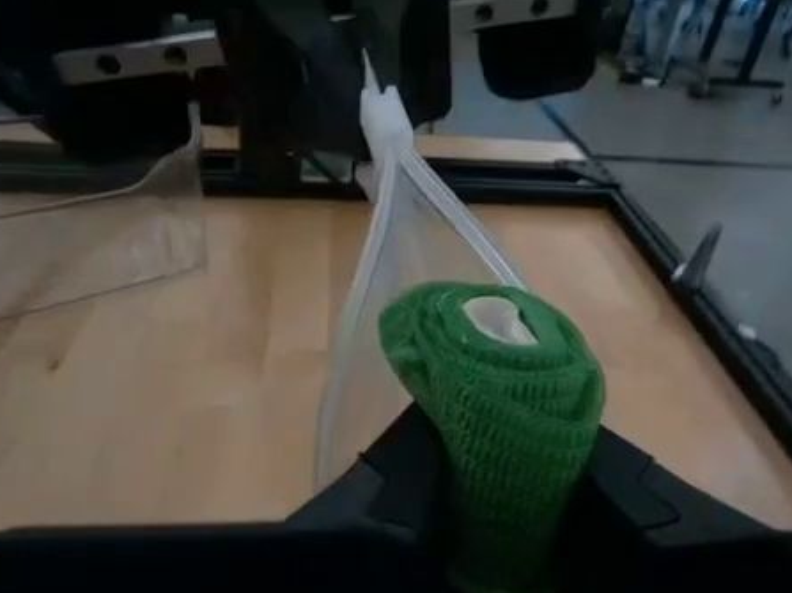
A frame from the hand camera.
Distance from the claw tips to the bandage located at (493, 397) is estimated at 31 millimetres.
